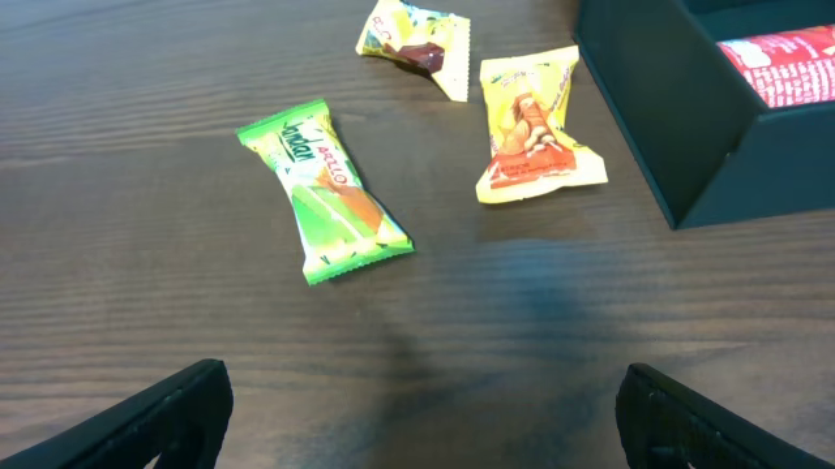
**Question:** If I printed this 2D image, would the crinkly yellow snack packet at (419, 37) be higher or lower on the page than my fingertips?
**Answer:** Higher.

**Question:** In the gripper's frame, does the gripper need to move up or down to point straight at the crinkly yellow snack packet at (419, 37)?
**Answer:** Up.

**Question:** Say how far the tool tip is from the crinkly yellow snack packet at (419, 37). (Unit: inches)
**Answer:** Approximately 10.2 in.

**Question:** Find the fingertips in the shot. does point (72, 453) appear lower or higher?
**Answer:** Lower.

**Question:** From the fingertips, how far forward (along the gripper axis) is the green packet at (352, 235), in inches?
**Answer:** Approximately 4.7 in.

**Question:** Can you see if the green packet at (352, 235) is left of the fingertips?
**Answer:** Yep.

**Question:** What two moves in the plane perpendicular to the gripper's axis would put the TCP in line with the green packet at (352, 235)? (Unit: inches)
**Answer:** Left by 1.3 in, down by 0.8 in.

